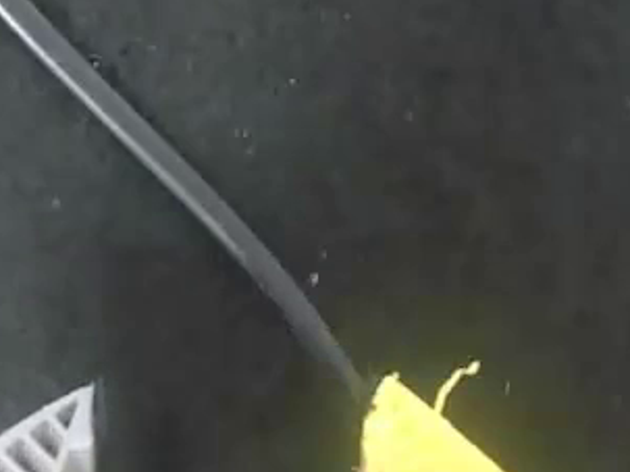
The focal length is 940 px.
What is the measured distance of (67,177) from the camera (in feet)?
0.455

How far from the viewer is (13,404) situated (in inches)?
5.40

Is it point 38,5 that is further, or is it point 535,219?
point 535,219

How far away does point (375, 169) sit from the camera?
0.153 m

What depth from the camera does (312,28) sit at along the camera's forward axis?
150 mm

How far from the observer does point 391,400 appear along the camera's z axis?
0.406 feet

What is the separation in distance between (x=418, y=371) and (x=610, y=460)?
0.124 feet

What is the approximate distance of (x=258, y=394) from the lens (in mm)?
148

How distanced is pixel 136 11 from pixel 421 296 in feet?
0.208

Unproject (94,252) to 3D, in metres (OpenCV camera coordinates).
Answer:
(-0.033, 0.002, 0.140)

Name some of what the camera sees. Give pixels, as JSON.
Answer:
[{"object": "black cord", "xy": [73, 75]}]

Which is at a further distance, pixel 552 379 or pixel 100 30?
pixel 552 379

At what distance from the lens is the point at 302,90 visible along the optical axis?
5.88 inches

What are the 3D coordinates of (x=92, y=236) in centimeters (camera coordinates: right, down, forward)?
(-3.3, 0.0, 14.0)

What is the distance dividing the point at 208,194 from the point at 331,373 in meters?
0.035

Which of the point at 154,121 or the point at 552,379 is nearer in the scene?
the point at 154,121

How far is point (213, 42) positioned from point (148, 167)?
2.1 cm

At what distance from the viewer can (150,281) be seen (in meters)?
0.143
